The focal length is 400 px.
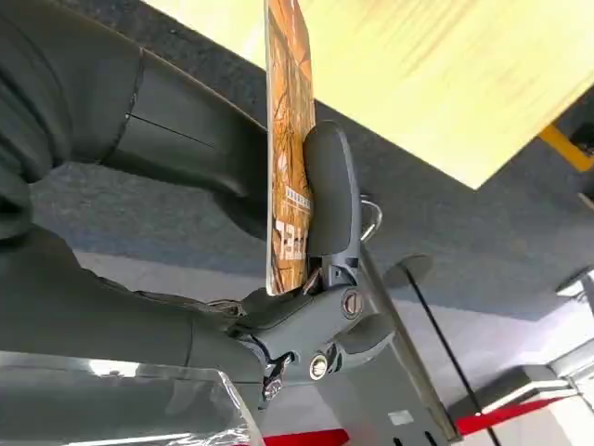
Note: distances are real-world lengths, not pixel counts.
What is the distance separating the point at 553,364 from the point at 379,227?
14.916 feet

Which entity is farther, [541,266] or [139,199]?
[541,266]

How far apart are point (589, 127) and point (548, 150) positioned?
186mm

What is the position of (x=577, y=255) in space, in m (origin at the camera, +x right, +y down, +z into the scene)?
(2.009, 0.236, 2.784)

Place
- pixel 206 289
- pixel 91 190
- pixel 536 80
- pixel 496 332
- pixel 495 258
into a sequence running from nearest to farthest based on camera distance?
1. pixel 536 80
2. pixel 91 190
3. pixel 206 289
4. pixel 495 258
5. pixel 496 332

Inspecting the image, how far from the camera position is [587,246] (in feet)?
8.908

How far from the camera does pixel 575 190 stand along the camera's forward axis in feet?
6.970

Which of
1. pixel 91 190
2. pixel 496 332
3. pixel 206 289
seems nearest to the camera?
pixel 91 190

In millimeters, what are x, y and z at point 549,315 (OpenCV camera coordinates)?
(2327, 851, 3588)

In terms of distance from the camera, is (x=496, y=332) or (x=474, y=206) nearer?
(x=474, y=206)

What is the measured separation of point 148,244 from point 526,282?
103.37 inches

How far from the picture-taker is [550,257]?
2674 mm

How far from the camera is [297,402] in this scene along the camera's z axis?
3401 mm

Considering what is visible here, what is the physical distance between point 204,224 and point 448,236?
1.287 meters

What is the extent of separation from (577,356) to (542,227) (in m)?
3.407

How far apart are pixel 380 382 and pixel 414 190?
3.280ft

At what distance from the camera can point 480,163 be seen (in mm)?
494

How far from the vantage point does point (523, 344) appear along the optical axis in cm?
406.3

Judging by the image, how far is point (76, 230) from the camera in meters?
1.389

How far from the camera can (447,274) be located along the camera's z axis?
2.432 meters

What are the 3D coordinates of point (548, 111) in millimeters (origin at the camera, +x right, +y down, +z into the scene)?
(296, -132, 459)

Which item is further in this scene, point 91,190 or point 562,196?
point 562,196

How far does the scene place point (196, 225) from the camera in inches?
60.19
